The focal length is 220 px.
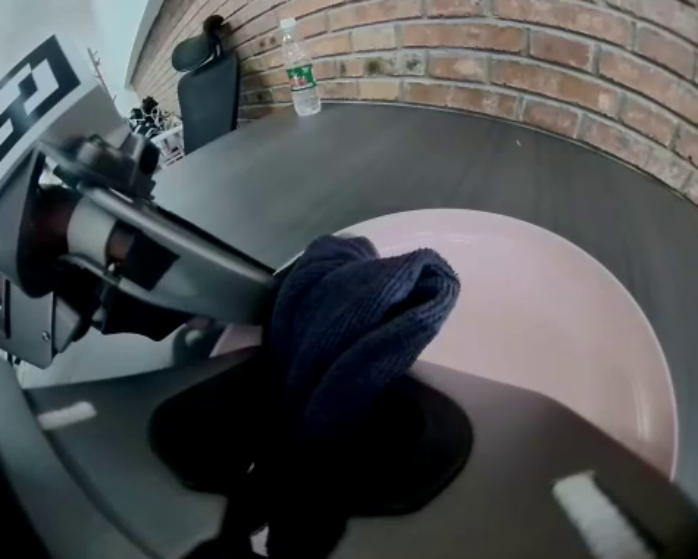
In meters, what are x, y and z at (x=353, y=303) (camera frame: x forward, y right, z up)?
(0.071, 0.001, -0.008)

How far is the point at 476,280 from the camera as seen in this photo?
0.135m

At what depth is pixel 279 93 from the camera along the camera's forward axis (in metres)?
0.547

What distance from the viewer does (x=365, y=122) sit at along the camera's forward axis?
1.161ft

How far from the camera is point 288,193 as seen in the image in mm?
239

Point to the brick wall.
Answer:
(534, 3)

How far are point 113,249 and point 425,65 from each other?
1.755 feet

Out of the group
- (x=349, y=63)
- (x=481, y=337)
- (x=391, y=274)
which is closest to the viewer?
(x=391, y=274)

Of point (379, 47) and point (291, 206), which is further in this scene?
point (379, 47)

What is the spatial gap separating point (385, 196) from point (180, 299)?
0.202 metres

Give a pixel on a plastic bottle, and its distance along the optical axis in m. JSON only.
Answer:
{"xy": [301, 68], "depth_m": 0.342}

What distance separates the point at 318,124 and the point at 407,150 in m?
0.228

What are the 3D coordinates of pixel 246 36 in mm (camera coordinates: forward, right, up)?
(411, -311, 791)

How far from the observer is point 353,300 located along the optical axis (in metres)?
0.072

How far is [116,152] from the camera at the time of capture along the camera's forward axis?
0.175 ft

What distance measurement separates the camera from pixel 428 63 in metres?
0.305

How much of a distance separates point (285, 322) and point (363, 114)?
0.471 metres

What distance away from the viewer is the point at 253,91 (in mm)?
596

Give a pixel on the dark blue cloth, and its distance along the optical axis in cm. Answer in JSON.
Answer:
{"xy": [350, 312], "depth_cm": 7.0}

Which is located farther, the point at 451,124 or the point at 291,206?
the point at 451,124
